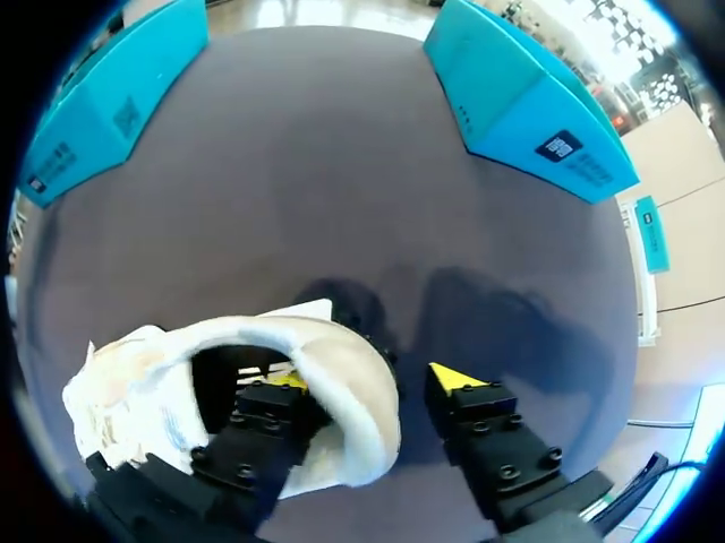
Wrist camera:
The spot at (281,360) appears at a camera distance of 11 cm.
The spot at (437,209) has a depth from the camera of 21 cm.
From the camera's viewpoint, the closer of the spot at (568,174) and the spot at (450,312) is the spot at (450,312).
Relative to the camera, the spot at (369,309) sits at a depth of 18 cm.
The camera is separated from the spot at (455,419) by 7 cm.
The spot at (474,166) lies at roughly 23 cm from the camera.
